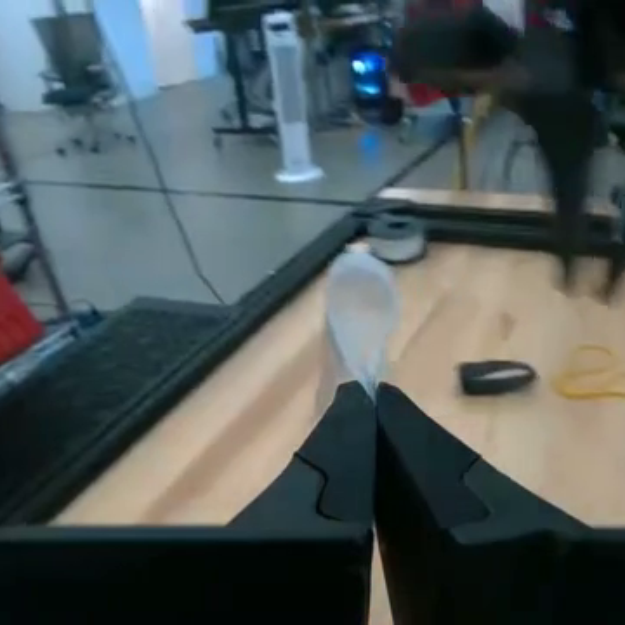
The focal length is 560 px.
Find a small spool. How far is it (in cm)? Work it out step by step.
Location: (394, 233)
Edges: (368, 238), (426, 238)
Apparent span = 426 - 368 = 58 px
Physical span ≈ 6.4 cm
Distance from the camera = focal length * physical span / apparent span = 560 * 6.4 / 58 = 61.8 cm
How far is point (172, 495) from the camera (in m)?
0.365
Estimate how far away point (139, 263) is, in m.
2.744
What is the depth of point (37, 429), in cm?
68.1
